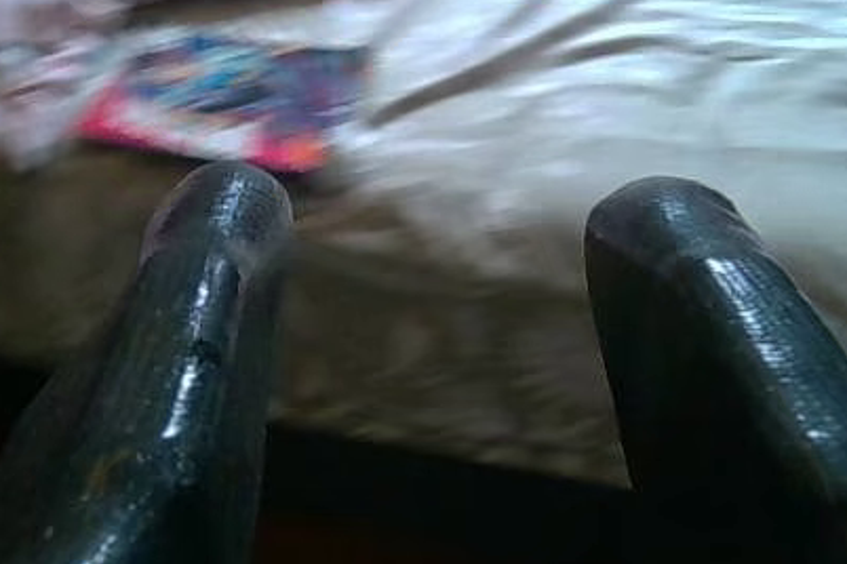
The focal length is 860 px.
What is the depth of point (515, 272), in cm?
58.4
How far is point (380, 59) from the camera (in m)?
0.734
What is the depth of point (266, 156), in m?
0.625
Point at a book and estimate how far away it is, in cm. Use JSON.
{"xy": [226, 99], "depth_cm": 68.3}
